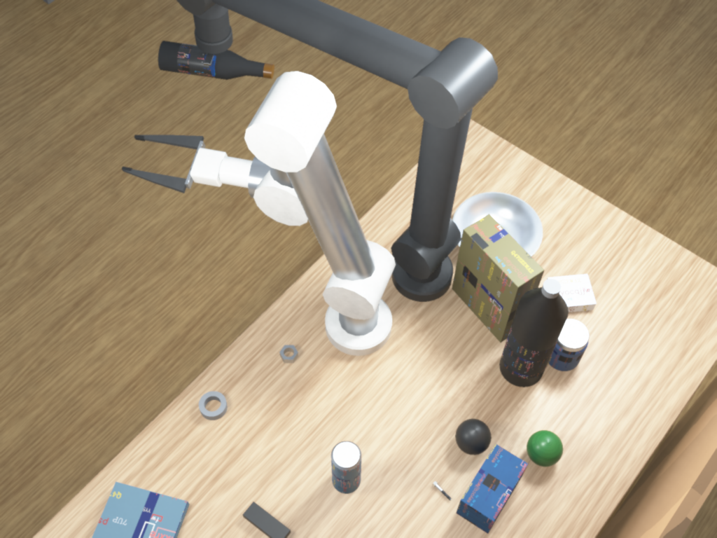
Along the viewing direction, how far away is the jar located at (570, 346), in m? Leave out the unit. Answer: 1.66
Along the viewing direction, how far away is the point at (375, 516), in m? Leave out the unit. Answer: 1.59
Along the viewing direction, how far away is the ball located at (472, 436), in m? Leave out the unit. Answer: 1.60
